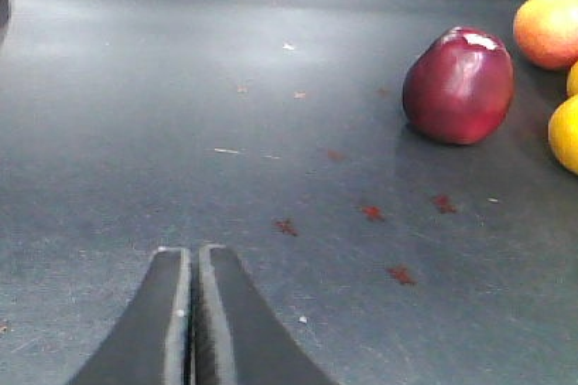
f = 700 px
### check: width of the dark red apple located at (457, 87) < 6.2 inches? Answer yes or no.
Yes

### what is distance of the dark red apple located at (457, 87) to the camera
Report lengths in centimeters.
50.8 centimeters

